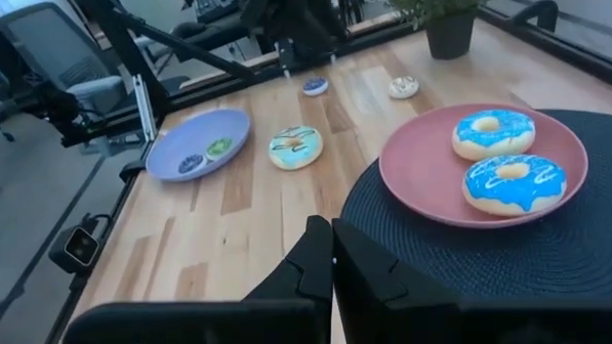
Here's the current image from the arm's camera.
depth to the surface at (136,294) (mm) ... 383
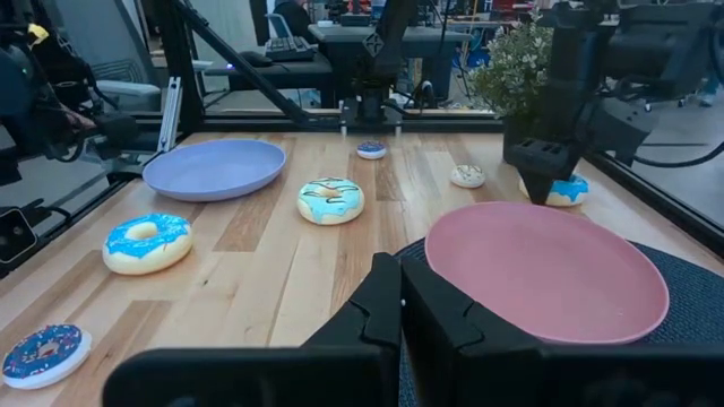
depth to the surface at (42,329) (mm) ... 266
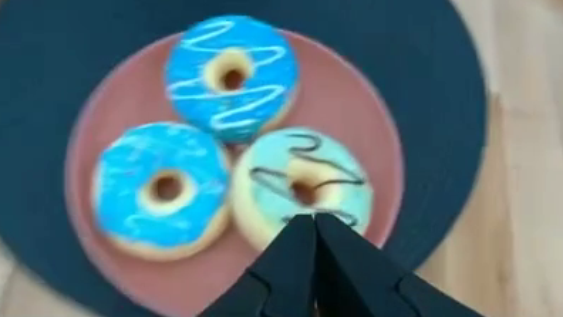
depth to the surface at (147,309) (mm) ... 264
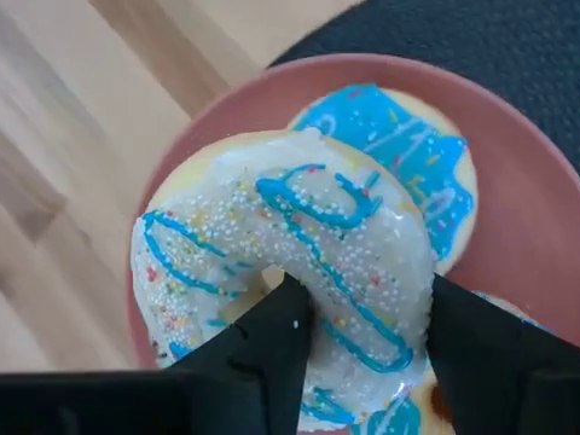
depth to the surface at (474,245) (mm) ... 138
